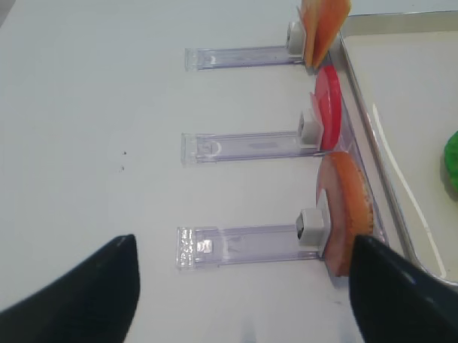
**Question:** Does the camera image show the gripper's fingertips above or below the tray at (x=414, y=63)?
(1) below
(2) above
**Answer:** (1)

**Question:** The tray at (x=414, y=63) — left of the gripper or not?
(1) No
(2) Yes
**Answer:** (1)

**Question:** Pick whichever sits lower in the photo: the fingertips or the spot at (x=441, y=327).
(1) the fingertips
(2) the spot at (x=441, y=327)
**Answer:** (2)

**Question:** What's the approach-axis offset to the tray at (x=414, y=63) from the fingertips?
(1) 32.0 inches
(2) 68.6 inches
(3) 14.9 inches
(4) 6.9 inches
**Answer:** (3)

